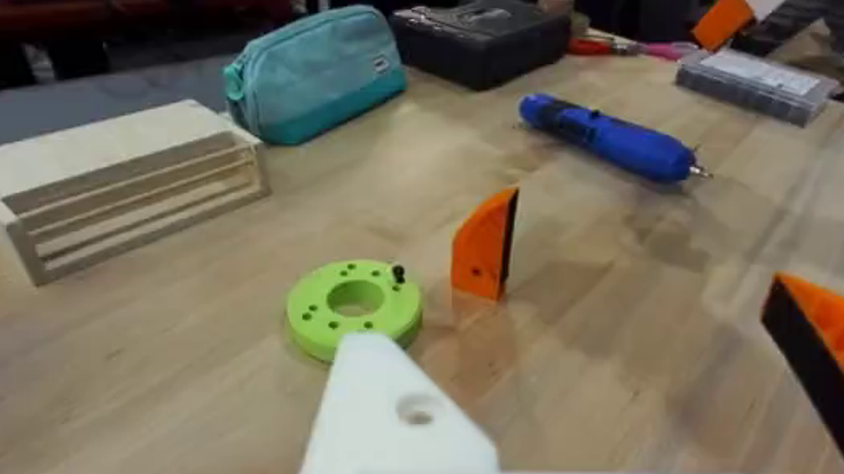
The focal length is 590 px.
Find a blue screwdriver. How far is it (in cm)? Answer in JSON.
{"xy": [642, 150], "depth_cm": 58.7}
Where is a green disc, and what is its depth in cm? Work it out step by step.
Location: (349, 298)
Endpoints: (289, 322), (419, 292)
Size in pixels = √((419 - 289)² + (322 - 292)²) = 133 px
True size ≈ 8.6 cm
Depth = focal length × true size / size in pixels = 590 × 8.6 / 133 = 38.2 cm
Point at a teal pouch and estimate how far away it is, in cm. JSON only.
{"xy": [317, 71], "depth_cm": 60.2}
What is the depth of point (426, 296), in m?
0.431
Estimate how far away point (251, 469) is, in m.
0.308
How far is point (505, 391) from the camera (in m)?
0.368
